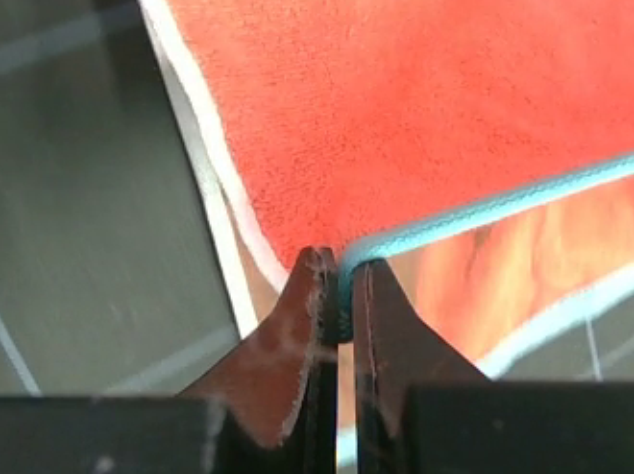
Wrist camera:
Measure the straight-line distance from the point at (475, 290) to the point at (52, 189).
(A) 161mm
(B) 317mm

A

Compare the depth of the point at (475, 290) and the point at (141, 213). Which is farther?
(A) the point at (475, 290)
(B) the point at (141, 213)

A

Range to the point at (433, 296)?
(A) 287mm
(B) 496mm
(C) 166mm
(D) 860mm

A

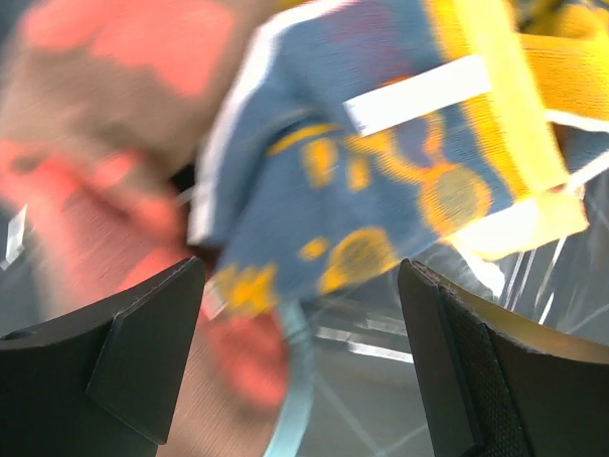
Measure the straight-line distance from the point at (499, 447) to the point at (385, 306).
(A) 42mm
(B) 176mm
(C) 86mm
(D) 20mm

B

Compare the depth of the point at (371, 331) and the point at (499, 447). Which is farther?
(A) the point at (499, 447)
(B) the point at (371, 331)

B

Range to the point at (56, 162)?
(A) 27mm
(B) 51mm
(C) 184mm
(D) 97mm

C

